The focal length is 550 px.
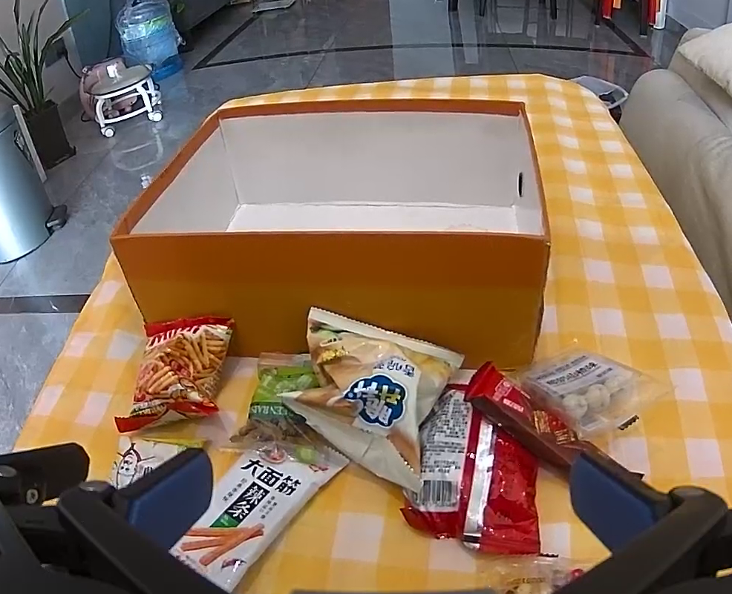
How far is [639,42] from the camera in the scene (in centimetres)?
226.8

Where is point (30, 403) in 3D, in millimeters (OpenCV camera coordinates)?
(-663, 200, 936)

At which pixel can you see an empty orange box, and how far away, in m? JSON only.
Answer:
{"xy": [327, 284], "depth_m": 0.353}

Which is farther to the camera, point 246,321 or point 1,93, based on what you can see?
point 1,93

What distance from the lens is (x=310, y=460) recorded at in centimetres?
33.2

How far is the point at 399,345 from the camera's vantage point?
33.4 centimetres

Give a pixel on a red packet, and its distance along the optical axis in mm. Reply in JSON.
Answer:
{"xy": [479, 477], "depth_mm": 299}

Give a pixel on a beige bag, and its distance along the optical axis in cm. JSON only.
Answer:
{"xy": [379, 391], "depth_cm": 30.7}

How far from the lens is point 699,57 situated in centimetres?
68.9

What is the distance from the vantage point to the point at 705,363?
36.4 centimetres

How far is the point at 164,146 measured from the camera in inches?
67.76

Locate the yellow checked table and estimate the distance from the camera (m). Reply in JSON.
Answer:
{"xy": [624, 284], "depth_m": 0.437}

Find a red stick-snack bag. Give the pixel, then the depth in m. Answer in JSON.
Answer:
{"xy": [182, 368], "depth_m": 0.367}

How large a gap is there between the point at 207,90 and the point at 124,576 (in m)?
2.294

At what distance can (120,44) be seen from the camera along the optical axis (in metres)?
2.193

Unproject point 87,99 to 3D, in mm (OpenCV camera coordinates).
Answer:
(-1097, -783, 1892)

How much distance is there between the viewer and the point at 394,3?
9.807 ft

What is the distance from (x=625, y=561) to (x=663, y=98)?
987 millimetres

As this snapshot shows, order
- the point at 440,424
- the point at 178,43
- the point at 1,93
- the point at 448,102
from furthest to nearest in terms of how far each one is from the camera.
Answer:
the point at 178,43 → the point at 1,93 → the point at 448,102 → the point at 440,424

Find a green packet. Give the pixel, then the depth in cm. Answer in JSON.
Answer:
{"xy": [272, 402], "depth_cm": 34.1}

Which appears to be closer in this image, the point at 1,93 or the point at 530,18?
the point at 1,93

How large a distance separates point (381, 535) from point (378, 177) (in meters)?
0.342

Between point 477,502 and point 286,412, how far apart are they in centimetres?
12.6
